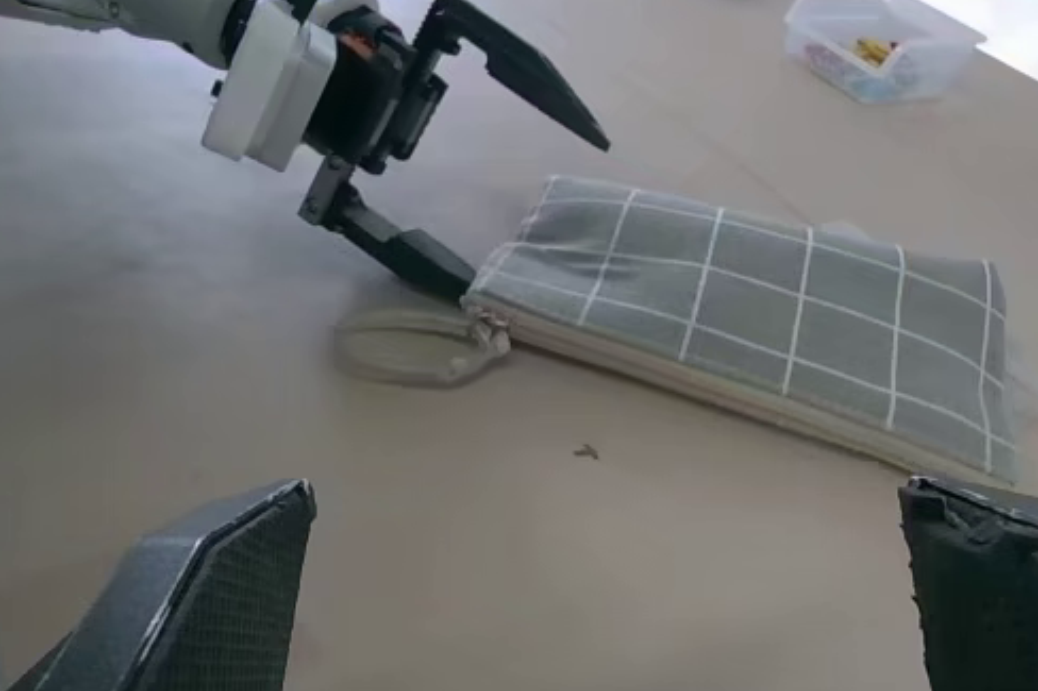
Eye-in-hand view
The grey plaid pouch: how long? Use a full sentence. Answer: The actual length of the grey plaid pouch is close to 21.6 centimeters.
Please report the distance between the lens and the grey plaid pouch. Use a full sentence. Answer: The distance from the camera to the grey plaid pouch comes out to 33.0 centimeters.
